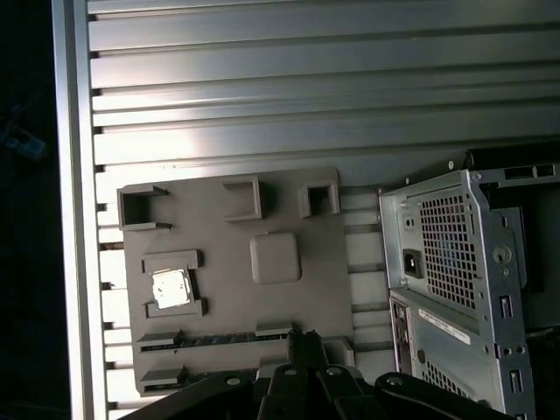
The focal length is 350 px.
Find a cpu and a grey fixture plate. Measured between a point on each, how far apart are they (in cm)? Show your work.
Cpu: pixel (171, 290), depth ≈ 32.9 cm
Grey fixture plate: pixel (220, 303), depth ≈ 34.1 cm
Difference across the image ≈ 4.7 cm
Depth difference = 34.1 - 32.9 = 1.2 cm
Total distance = √(difference across the image² + depth difference²) = √(4.7² + 1.2²) = 4.9 cm
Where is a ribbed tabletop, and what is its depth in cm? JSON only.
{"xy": [262, 87], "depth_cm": 35.6}
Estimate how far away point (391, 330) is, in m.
0.345
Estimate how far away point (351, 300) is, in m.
0.344
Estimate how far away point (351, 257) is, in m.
0.349
